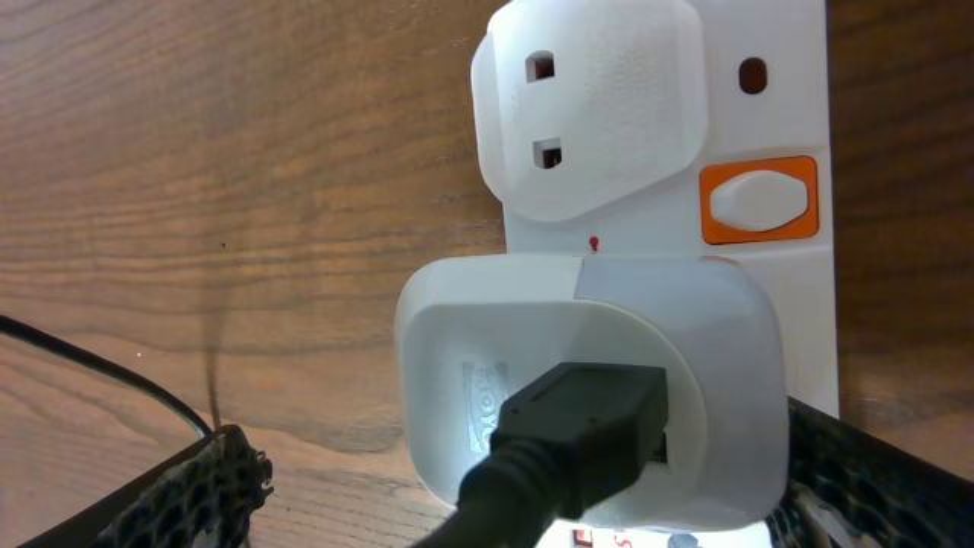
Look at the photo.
Input: Quick one: lateral offset from the jaws to the black plug at <576, 439>?
Output: 9 mm to the right
Input: Gripper-frame vertical error to the black plug at <576, 439>?
[a] 37 mm down
[b] 37 mm up
Output: b
